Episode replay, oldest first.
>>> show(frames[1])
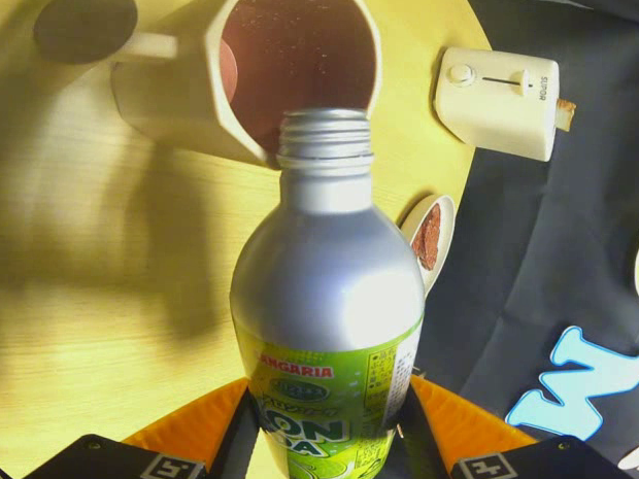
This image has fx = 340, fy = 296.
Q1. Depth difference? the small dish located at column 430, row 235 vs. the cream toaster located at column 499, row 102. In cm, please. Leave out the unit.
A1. 17.1

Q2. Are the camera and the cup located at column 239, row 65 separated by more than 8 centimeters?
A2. yep

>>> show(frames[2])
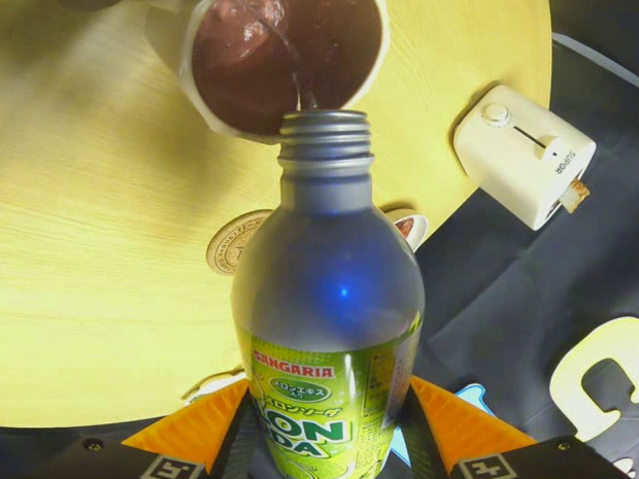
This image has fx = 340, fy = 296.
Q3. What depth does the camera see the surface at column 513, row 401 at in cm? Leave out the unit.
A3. 57.9

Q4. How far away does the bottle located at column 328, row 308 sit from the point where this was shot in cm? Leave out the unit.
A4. 8.4

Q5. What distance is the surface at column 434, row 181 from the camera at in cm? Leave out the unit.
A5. 50.5

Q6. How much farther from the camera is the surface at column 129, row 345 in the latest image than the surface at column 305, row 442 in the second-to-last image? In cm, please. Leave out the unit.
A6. 25.7

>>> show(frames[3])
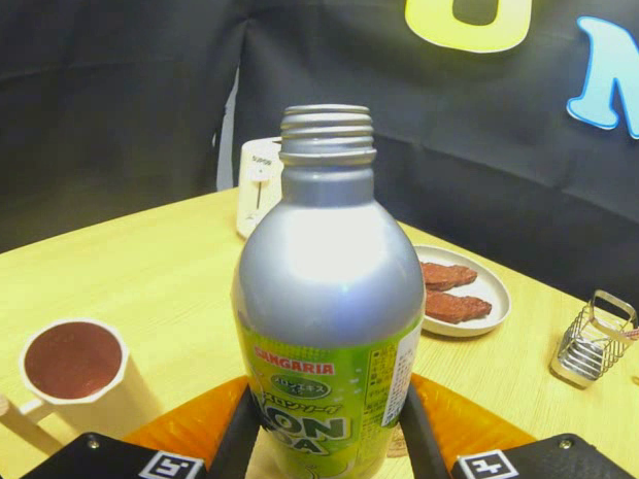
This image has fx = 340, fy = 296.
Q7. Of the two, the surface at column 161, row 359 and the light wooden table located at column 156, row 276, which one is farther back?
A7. light wooden table located at column 156, row 276

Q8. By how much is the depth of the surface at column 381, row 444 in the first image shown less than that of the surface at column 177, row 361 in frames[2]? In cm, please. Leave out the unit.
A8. 33.4

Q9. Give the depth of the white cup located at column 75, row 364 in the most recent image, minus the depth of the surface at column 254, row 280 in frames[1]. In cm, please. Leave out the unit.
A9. 11.1

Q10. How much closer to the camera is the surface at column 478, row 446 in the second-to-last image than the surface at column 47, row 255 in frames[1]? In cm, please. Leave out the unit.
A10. 8.2

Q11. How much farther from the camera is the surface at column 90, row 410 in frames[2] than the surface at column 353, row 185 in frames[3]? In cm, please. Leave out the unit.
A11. 30.8

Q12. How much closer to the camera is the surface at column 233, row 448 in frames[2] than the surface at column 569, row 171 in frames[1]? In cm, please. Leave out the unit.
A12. 48.9

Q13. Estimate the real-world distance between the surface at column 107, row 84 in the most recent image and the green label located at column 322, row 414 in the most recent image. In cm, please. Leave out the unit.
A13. 95.9

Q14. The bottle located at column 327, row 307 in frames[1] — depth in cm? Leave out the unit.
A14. 8.3

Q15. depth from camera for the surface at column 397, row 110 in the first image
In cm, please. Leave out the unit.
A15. 38.0

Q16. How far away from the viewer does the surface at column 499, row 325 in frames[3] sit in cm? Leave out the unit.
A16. 38.0

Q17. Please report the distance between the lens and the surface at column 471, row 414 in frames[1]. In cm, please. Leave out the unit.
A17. 9.9

